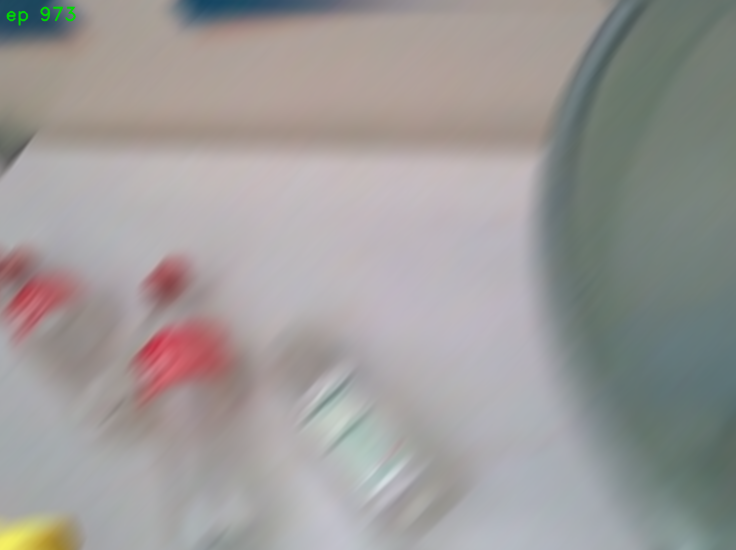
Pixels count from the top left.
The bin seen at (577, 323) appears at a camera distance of 15.4 centimeters.
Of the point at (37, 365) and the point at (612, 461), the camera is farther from the point at (37, 365).
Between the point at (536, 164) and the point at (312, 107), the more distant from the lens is the point at (312, 107).
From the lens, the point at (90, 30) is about 65.7 centimeters away.
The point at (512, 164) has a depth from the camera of 55.1 centimeters.
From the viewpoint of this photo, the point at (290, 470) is 48.9 centimeters away.
